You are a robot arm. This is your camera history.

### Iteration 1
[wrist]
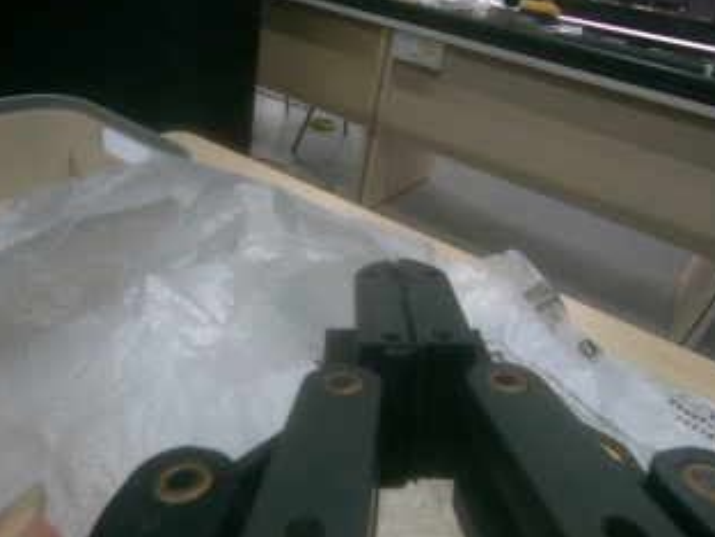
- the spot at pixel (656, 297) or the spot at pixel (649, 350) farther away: The spot at pixel (656, 297).
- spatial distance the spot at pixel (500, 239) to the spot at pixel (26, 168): 1.84 metres.

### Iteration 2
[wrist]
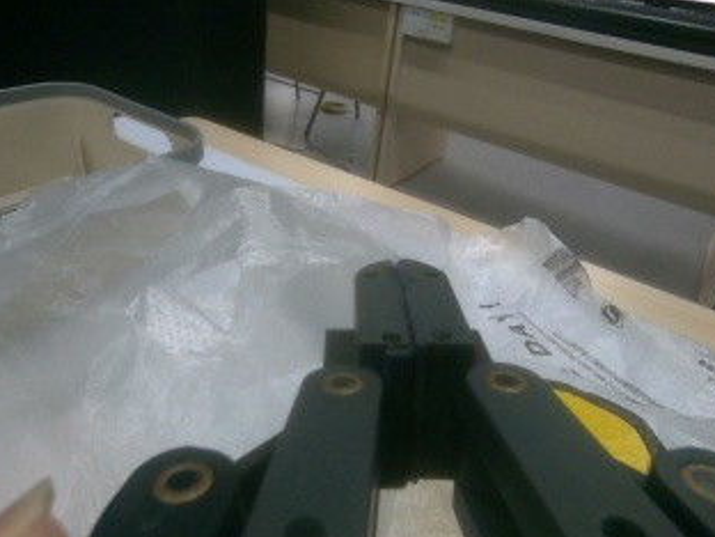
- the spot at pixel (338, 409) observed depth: 0.07 metres.

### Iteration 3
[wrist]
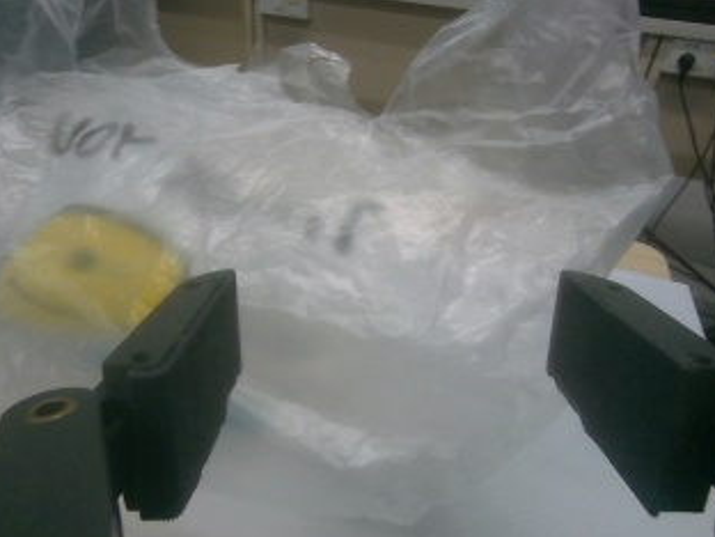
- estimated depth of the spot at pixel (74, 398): 0.07 metres.
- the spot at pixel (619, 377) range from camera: 0.08 metres.
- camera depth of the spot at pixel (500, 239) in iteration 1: 2.06 metres.
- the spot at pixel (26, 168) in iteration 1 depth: 0.45 metres.
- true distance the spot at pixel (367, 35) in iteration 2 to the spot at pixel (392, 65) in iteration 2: 0.14 metres.
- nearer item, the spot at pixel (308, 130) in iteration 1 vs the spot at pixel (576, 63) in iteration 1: The spot at pixel (576, 63) in iteration 1.
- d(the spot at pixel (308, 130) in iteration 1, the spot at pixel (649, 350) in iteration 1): 2.41 metres.
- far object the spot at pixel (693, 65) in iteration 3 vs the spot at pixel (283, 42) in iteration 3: The spot at pixel (283, 42) in iteration 3.
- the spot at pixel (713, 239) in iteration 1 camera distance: 1.41 metres.
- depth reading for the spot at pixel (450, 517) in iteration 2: 0.24 metres.
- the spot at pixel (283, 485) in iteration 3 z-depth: 0.22 metres.
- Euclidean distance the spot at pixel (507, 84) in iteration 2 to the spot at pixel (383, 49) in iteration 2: 0.45 metres.
